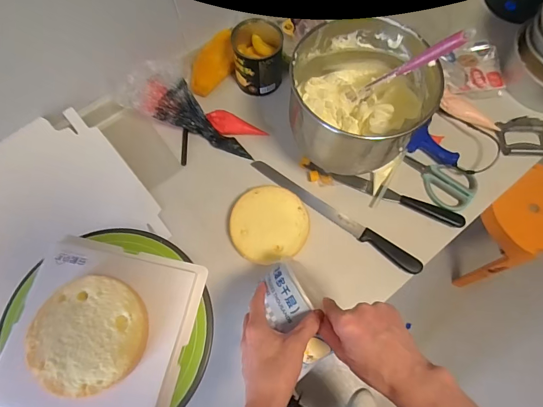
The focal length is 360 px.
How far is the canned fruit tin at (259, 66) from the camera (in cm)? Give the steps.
Edge pixels: (257, 17), (257, 96)
Actual span across the view: about 16.3 cm
Span in the image = 96 - 17 = 79 px
Distance from the camera = focal length * actual span / span in the image = 360 * 16.3 / 79 = 74.3 cm
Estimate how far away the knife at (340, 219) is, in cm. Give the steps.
Edge pixels: (254, 160), (421, 271)
Actual span across the view: about 37.9 cm
Span in the image = sqrt((421 - 254)^2 + (271 - 160)^2) = 201 px
Distance from the camera = focal length * actual span / span in the image = 360 * 37.9 / 201 = 67.9 cm
